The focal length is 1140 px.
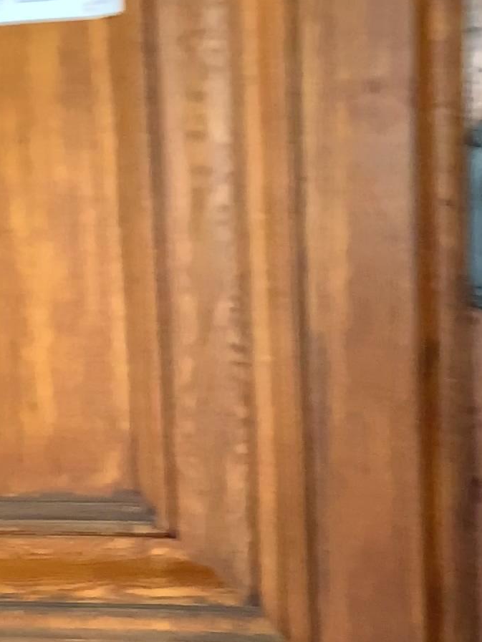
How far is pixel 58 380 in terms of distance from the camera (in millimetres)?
1485

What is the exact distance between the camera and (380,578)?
142 cm

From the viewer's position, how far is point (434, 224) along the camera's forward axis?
1.37 meters

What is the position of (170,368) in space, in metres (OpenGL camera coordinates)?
(-0.09, -0.06, -1.44)

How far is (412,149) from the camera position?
137 centimetres

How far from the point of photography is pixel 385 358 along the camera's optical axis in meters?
1.40

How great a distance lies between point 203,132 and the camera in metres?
1.42

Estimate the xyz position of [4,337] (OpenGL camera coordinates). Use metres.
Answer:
(-0.31, -0.02, -1.50)

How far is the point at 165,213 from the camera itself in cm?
143

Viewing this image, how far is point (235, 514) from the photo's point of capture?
145cm

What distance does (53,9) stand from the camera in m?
1.45
